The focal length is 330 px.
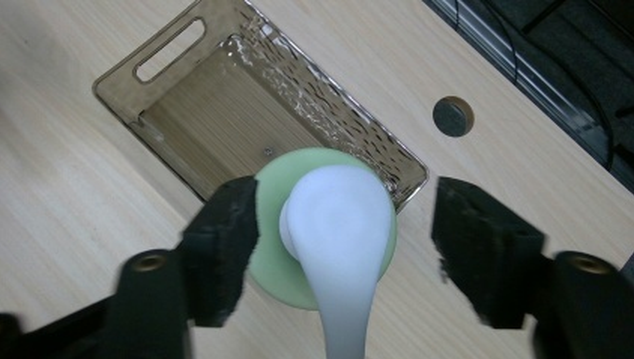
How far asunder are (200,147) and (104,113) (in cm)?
11.1

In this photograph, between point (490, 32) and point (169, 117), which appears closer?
point (169, 117)

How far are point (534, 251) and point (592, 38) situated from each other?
149.1cm

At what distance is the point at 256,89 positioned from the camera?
363mm

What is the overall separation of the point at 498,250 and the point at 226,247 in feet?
0.19

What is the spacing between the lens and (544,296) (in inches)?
2.57

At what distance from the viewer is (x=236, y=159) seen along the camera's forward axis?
348 millimetres

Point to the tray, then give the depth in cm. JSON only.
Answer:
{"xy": [217, 113], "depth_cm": 35.6}

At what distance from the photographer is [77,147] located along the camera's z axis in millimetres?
340

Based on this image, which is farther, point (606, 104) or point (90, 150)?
point (606, 104)

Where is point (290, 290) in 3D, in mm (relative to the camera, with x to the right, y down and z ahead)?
(-13, 53, 156)

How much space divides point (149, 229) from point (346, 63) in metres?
0.28

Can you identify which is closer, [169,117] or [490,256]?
[490,256]

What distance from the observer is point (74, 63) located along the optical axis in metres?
0.36

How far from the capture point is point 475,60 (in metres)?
0.39

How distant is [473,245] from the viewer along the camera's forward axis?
7.8 centimetres

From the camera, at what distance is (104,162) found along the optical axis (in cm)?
33.9

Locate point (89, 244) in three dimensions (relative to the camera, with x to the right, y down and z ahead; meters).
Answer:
(-0.228, 0.065, 0.325)
